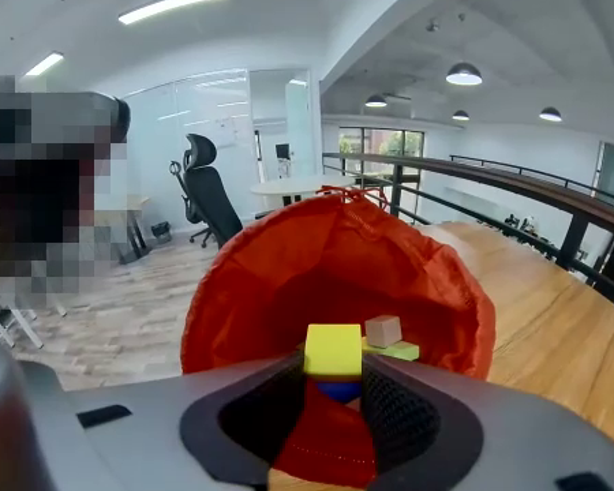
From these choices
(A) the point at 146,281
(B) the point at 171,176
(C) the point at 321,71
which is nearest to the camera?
(A) the point at 146,281

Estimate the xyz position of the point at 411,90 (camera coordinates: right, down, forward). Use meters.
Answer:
(2.757, -4.385, 4.549)

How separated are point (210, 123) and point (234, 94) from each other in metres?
0.56

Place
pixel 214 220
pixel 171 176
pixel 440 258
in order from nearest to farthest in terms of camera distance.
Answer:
pixel 440 258 → pixel 214 220 → pixel 171 176

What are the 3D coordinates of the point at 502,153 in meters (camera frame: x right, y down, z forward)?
(5.969, -3.016, 4.471)

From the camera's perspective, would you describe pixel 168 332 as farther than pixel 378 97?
No

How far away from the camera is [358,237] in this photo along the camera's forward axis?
18.1 centimetres

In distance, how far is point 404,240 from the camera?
166mm

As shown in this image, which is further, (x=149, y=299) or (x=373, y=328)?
(x=149, y=299)

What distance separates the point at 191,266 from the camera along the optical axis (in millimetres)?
2281

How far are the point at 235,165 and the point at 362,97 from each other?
14.827 feet

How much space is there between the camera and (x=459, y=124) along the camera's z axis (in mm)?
5425

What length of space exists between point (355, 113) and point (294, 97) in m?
2.86

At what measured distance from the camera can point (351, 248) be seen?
0.18 m

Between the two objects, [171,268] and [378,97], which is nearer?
[171,268]

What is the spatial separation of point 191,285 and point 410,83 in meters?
7.11

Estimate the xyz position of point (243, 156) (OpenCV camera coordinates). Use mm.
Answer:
(-1044, -1444, 3200)

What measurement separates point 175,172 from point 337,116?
487.7 centimetres

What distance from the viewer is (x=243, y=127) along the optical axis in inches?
118.37

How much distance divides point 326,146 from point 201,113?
13.863ft

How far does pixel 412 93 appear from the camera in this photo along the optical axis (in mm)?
4591

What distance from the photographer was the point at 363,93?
5146 millimetres

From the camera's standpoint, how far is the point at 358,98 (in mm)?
5216
